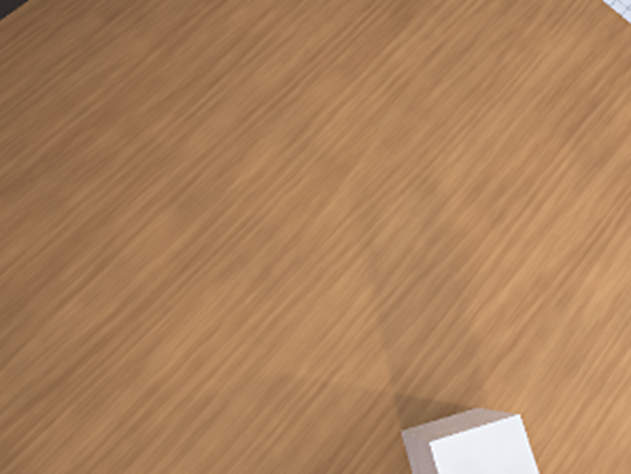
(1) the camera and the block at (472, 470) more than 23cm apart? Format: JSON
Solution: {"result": true}
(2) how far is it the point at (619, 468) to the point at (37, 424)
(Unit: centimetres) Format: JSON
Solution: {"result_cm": 40.5}
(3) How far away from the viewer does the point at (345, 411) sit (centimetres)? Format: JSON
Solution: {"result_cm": 35.8}
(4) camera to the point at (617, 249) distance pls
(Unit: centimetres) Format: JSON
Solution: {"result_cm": 41.5}
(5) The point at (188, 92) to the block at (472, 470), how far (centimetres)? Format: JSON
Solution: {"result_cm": 33.2}
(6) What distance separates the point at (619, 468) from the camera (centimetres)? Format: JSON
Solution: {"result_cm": 37.1}
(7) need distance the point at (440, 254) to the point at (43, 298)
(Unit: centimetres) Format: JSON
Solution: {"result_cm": 28.8}
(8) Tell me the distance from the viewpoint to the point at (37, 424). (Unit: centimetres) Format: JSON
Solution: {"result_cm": 33.2}
